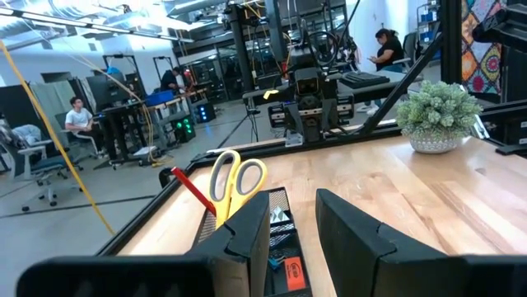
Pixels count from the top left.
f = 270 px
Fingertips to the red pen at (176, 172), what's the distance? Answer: 22cm
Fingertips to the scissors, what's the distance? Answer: 23cm
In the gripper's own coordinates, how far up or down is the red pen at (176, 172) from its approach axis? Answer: down by 7cm
